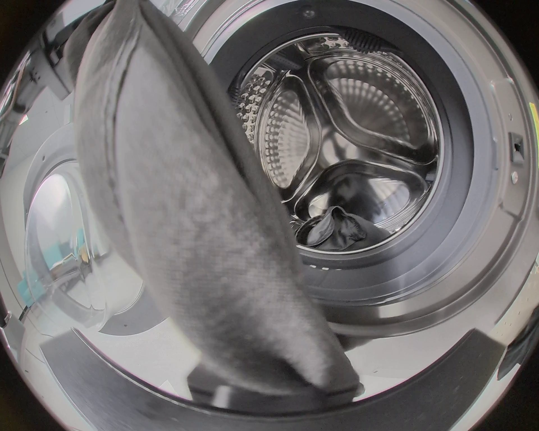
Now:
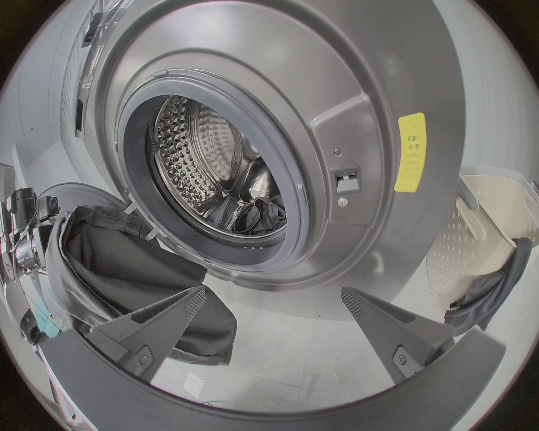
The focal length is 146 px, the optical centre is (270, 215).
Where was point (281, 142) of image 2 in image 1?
moved
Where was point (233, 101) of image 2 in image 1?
moved
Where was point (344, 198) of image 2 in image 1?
moved
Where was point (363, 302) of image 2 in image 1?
on the gripper
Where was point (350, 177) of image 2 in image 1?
moved
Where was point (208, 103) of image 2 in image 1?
moved
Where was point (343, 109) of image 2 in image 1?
moved
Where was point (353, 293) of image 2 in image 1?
on the gripper
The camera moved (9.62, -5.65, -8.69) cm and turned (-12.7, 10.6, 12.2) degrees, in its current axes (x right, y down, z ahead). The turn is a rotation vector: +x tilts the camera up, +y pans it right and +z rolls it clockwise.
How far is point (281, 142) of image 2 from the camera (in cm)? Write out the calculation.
Same point in image 1: it moved, so can't triangulate
Depth by eye ≈ 9.6 cm
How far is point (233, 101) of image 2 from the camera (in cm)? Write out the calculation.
Same point in image 1: it moved, so can't triangulate
Depth by eye ≈ 8.5 cm
